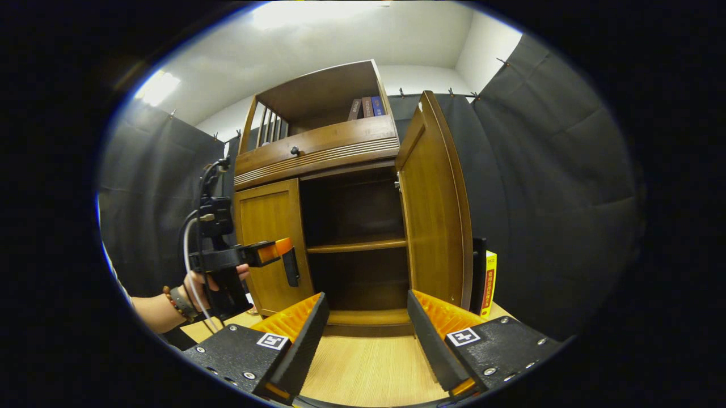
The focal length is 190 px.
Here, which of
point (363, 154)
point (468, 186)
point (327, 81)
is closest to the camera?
point (363, 154)

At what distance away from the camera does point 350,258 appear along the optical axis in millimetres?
522

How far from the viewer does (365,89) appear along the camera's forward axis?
1.405 ft

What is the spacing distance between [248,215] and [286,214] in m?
0.09

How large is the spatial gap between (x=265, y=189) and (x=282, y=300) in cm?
23.1

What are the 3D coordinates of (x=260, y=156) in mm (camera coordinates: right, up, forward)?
(-200, 114, 294)

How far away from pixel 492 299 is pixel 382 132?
0.38m

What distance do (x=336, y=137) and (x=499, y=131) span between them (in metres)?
0.62

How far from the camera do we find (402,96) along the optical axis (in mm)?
590

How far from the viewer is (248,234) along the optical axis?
290 mm

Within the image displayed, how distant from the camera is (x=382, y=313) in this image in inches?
12.02

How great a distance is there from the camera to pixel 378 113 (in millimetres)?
422

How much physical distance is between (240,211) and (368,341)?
0.38m

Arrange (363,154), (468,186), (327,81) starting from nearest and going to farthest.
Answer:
(363,154), (327,81), (468,186)

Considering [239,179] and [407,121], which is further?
[407,121]

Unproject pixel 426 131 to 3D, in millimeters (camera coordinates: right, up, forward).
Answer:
(43, 60, 109)

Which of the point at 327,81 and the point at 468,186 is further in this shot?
the point at 468,186

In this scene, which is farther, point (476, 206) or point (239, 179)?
point (476, 206)

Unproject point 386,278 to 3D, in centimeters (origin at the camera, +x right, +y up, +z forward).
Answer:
(6.8, -24.6, 51.9)

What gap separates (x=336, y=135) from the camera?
0.27 m

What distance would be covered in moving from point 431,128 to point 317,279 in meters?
0.31

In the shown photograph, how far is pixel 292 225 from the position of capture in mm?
273

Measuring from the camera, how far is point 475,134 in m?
0.53
